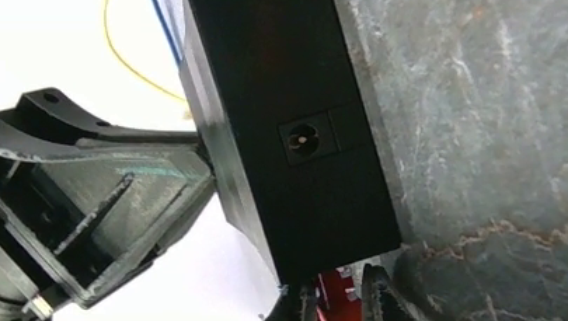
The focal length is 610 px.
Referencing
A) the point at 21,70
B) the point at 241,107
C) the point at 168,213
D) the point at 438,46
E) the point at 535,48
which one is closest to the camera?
the point at 535,48

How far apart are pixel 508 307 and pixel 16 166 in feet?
0.774

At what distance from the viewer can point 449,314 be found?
0.114 m

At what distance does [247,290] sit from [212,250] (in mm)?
76

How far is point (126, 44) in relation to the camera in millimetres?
819

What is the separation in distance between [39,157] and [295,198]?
168mm

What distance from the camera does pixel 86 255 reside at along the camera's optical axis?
27.0 centimetres

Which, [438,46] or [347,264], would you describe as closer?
[438,46]

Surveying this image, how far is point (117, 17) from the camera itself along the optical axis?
2.682 ft

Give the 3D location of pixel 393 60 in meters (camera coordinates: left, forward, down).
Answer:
(-0.019, 0.105, -0.017)

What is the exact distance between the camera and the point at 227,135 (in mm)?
133

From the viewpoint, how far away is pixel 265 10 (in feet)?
0.402

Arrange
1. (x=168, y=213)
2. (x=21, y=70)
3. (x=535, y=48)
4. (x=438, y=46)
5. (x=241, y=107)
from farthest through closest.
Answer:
(x=21, y=70)
(x=168, y=213)
(x=241, y=107)
(x=438, y=46)
(x=535, y=48)

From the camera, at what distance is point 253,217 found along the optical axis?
0.137 metres

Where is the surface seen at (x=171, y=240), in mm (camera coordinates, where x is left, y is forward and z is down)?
(51, 287, 38)

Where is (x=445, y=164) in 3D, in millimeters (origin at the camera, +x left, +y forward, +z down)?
(-26, 96, 1)

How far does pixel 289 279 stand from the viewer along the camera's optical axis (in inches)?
4.96

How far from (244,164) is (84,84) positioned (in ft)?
2.410

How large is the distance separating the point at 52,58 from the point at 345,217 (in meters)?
0.756

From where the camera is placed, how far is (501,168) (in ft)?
0.257

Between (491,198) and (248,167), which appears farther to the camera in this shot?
(248,167)

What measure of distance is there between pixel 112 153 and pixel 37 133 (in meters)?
0.069

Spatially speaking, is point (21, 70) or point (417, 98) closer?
point (417, 98)
